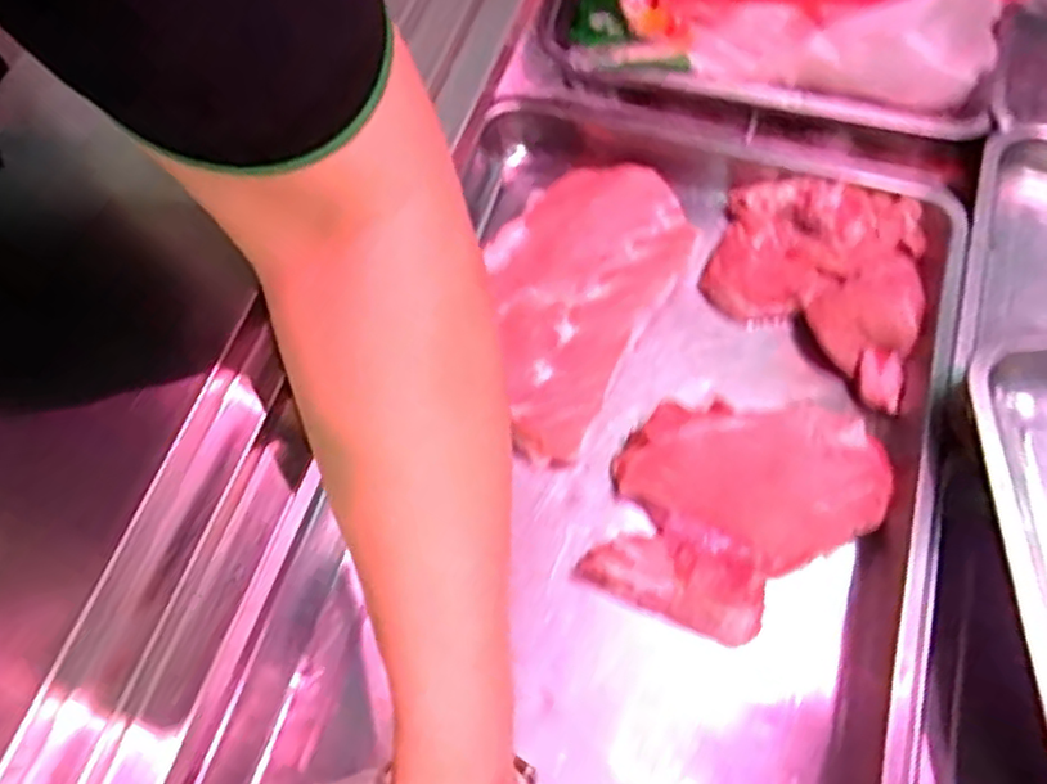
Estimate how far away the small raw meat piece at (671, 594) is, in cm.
54.5
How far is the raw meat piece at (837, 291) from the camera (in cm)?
63.3
